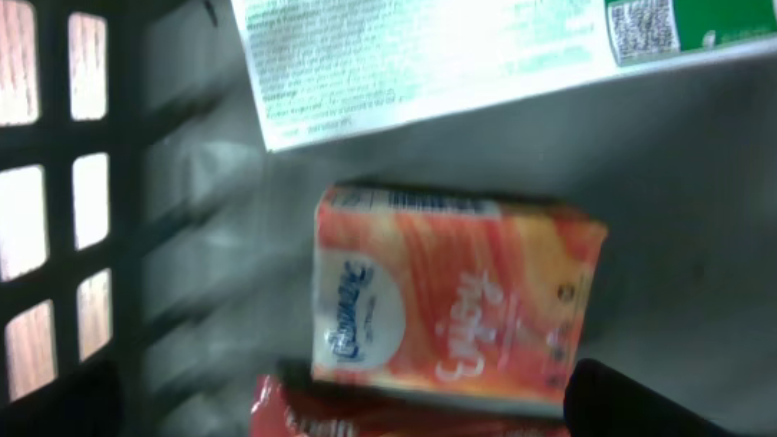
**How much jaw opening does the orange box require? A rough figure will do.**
Roughly 73 mm

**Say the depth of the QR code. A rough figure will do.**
Roughly 103 mm

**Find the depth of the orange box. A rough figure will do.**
Roughly 123 mm

